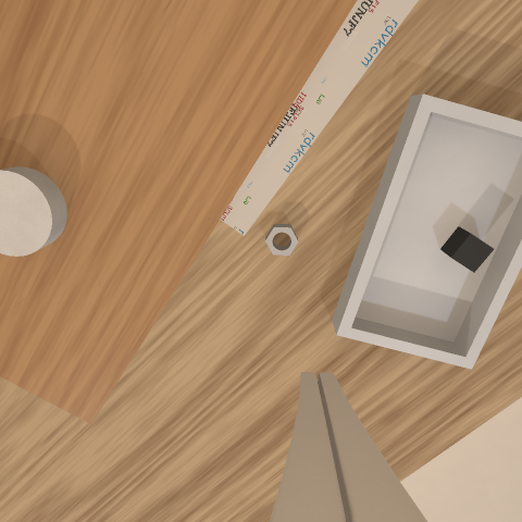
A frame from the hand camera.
How far ahead of the fingertips, along the approach axis, is the cap @ <15, 210>? 15.6 cm
If you want to line up with pixel <223, 255>, is it a left or a right move? left
Project the fingertip-to-nut @ <282, 249> vector onto the approach axis: how long is it? 17.2 cm
What vertical correction in the tool frame aligns the tool tip with the cap @ <15, 210>? up by 1.8 cm
lateral/vertical alignment correction for the tray @ <429, 211> right by 9.1 cm, up by 1.5 cm
Let me know the depth of the tray @ <429, 211>. 28.4 cm
Should the jaws be shifted right to match up with the cap @ <15, 210>? Return a boolean. false
